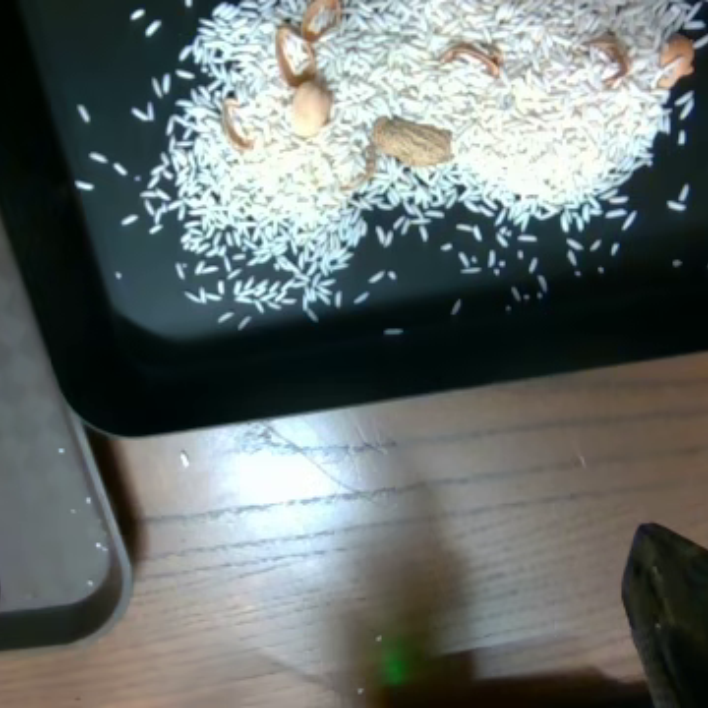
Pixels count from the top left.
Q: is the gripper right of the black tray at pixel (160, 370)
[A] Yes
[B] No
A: A
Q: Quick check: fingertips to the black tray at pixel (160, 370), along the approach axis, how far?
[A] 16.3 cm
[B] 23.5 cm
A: A
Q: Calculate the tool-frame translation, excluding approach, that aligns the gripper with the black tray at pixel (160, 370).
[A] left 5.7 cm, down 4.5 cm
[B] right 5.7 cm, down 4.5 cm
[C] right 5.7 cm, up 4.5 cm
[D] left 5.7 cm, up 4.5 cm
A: A
